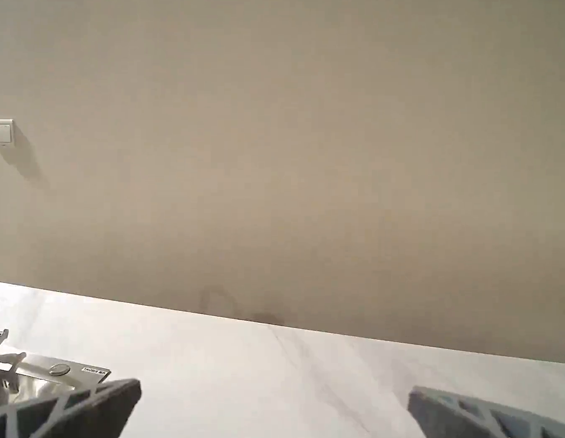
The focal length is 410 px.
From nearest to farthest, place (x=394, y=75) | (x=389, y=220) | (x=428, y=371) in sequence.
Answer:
(x=428, y=371)
(x=394, y=75)
(x=389, y=220)

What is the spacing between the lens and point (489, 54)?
982 mm

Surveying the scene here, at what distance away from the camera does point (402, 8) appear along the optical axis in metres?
0.984

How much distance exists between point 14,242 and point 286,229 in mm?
908

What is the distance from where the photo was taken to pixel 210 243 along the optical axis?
118.1 cm

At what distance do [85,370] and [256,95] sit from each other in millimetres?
764

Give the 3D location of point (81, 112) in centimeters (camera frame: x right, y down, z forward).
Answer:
(-56.9, -31.1, 114.1)

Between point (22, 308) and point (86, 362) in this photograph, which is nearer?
point (86, 362)

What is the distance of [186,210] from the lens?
1.167 m

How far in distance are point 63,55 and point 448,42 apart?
1.019 m

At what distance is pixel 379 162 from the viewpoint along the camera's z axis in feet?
3.528

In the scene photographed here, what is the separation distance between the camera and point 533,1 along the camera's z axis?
0.935m

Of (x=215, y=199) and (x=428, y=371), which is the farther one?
(x=215, y=199)

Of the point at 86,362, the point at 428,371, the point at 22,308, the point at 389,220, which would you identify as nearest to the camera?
the point at 86,362

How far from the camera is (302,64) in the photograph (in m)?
1.045

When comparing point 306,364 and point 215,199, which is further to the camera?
point 215,199

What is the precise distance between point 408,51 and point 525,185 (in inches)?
17.98

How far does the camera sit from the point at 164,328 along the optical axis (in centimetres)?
87.5

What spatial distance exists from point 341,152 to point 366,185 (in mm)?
109

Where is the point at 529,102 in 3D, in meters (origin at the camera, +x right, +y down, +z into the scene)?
(0.615, -0.301, 0.994)

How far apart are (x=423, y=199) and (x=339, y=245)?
252 millimetres

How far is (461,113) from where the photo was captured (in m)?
1.023

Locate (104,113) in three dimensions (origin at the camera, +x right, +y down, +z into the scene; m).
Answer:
(-0.495, -0.303, 1.133)
